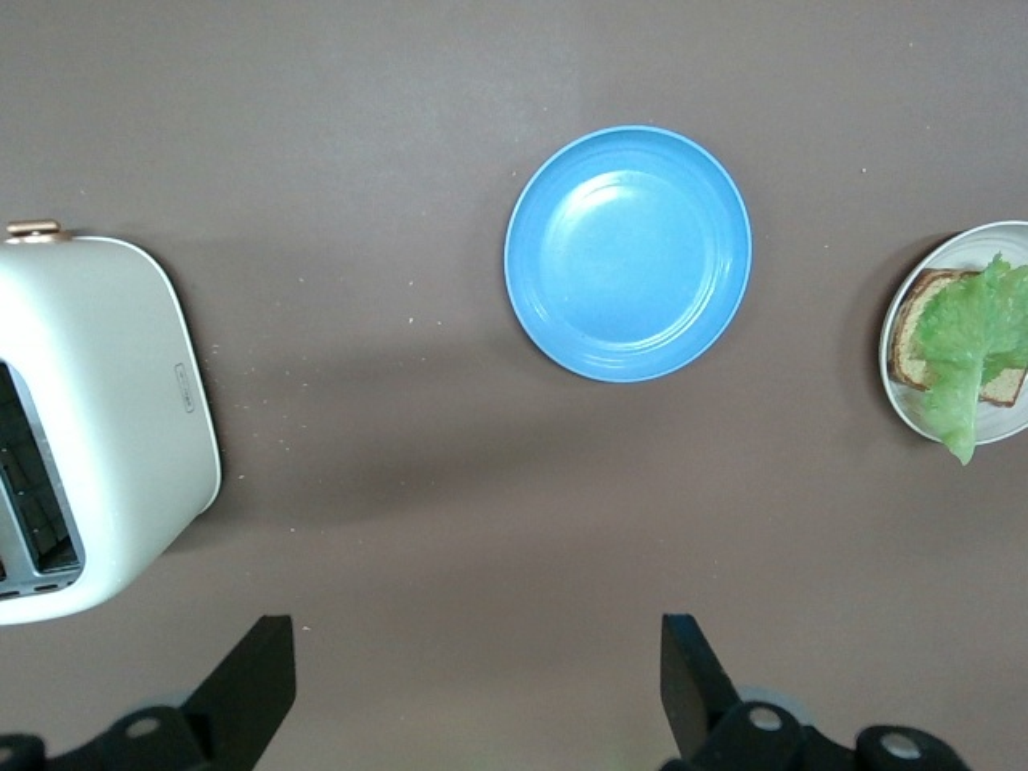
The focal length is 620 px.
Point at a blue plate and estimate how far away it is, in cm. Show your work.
Location: (628, 254)
Opposite edges: (628, 126), (628, 383)
Size in pixels = 383 − 126 = 257 px
Physical size ≈ 20.0 cm
Depth = focal length × physical size / size in pixels = 620 × 20.0 / 257 = 48.2 cm
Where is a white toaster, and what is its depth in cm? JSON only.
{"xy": [114, 403], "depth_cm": 37.3}
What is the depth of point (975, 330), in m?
0.505
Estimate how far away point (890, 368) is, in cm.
54.0
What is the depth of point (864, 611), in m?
0.624
